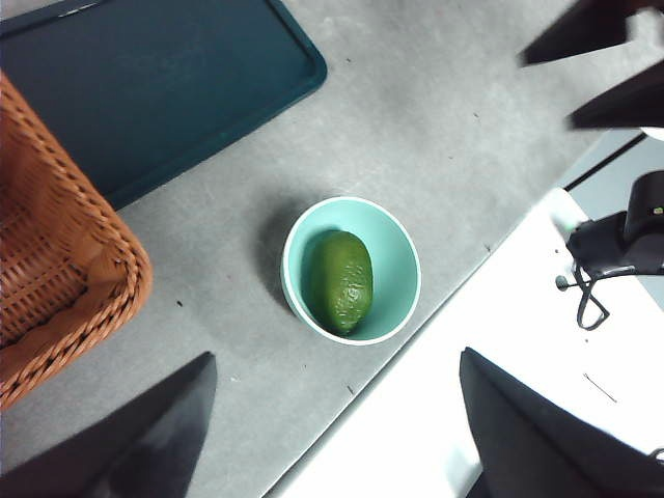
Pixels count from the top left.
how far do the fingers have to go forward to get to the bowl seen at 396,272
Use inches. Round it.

11 in

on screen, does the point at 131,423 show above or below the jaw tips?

below

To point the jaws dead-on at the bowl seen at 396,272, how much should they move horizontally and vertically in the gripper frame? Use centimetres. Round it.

5 cm right; 9 cm down

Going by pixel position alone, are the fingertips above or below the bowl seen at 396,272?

below

